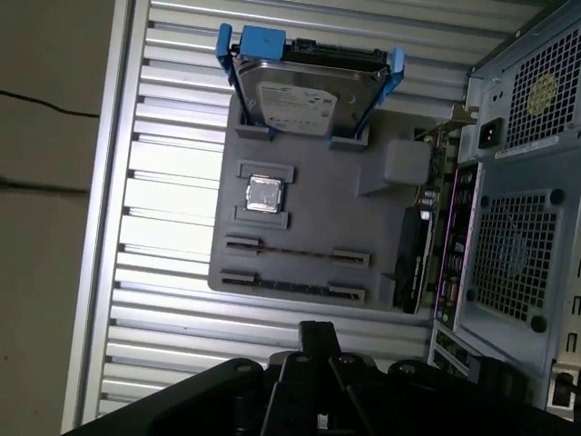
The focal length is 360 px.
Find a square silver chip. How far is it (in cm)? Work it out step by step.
Position in the image: (263, 190)
Endpoints: (246, 192), (282, 196)
Size in pixels = √((282 - 246)² + (196 - 192)²) = 36 px
True size ≈ 3.6 cm
Depth = focal length × true size / size in pixels = 360 × 3.6 / 36 = 36.0 cm
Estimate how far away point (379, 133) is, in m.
0.374
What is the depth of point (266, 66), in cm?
22.6
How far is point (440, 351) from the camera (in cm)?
34.8
